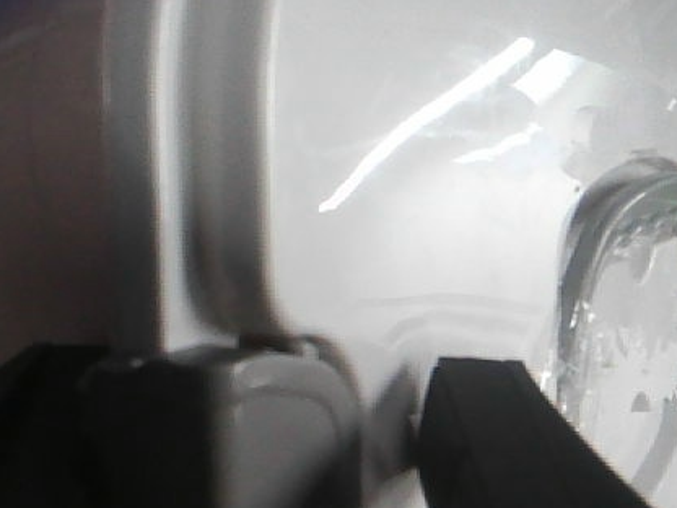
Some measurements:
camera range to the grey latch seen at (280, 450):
3.8 inches
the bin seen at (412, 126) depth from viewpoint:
4.7 inches
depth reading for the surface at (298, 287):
4.1 inches
